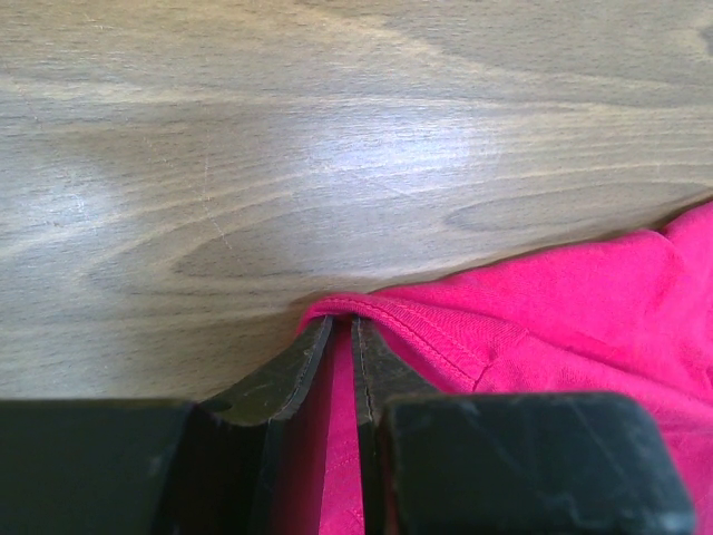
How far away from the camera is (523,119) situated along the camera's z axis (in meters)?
0.168

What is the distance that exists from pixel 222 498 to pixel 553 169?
0.574 ft

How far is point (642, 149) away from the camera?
196mm

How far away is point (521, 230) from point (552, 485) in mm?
160

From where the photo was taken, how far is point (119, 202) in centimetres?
12.2

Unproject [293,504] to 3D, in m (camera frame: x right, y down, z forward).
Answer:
(-0.011, 0.040, 0.075)

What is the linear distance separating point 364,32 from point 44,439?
14.2 centimetres

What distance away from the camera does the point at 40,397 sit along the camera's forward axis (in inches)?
4.86

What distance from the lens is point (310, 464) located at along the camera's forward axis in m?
0.096

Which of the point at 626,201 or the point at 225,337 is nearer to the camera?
the point at 225,337

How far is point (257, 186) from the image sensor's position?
0.444 feet

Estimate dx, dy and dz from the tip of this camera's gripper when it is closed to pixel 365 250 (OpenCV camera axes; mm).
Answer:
(8, -24, 4)

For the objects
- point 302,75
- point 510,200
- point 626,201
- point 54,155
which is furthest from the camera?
point 626,201

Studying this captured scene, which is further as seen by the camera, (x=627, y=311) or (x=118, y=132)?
(x=627, y=311)

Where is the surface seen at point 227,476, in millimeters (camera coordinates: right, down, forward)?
(-15, 23, 49)

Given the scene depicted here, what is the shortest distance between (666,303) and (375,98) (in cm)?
16.3

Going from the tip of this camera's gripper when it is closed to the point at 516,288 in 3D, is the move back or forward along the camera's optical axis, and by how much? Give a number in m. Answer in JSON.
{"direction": "forward", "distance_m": 0.019}

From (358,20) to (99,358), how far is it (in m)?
0.130

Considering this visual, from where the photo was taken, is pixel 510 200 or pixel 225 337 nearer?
pixel 225 337

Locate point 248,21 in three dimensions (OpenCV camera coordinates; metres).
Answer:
(-0.032, -0.073, 0.126)

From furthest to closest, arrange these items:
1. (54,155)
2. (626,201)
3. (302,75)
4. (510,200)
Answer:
(626,201) → (510,200) → (302,75) → (54,155)

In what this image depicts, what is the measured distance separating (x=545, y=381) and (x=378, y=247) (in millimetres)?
87

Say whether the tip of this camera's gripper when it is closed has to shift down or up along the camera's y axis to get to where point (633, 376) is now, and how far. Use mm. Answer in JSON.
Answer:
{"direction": "down", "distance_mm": 31}

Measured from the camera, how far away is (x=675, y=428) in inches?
8.73

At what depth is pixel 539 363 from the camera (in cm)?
17.2

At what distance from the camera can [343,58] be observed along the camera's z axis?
13.8 centimetres

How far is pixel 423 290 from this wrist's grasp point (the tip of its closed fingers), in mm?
32
